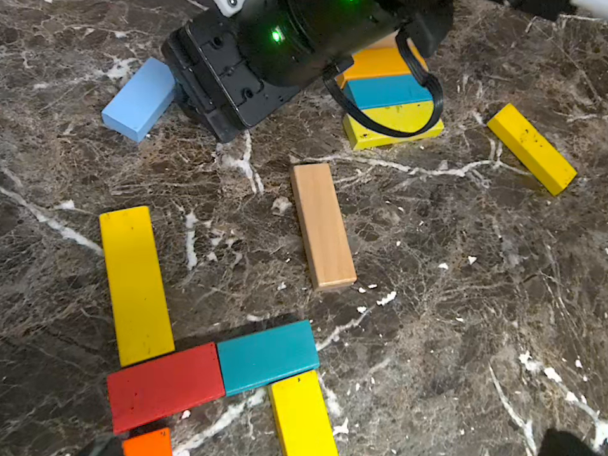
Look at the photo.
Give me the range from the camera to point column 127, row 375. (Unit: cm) 24.8 cm
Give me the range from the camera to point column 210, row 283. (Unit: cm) 29.3 cm
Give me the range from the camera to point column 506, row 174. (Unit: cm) 39.1 cm
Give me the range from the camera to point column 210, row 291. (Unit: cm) 29.1 cm
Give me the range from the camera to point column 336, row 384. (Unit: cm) 28.7 cm
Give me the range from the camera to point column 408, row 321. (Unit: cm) 31.5 cm
